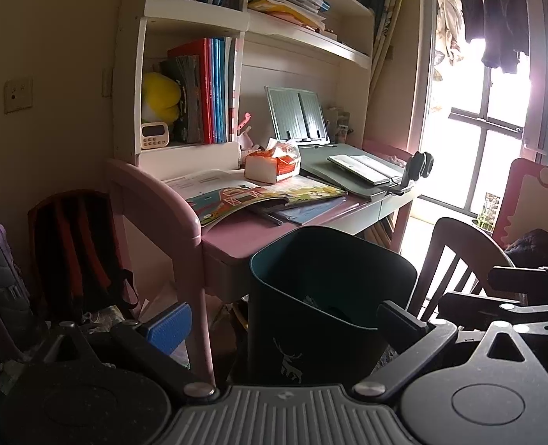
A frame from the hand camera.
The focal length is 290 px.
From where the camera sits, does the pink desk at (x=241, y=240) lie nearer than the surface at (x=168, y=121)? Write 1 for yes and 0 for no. 1
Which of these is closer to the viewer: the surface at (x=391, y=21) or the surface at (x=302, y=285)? surface at (x=302, y=285)
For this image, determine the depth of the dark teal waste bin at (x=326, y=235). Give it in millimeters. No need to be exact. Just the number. 519
